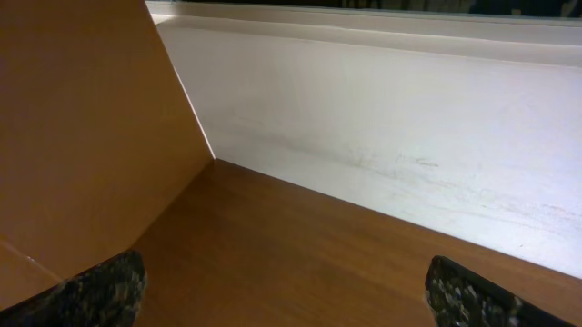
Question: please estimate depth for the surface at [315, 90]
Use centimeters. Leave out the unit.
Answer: 49.9

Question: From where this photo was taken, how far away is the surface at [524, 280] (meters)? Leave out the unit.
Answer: 0.505

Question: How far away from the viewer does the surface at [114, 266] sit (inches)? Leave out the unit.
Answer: 3.0

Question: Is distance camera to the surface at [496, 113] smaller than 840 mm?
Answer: yep

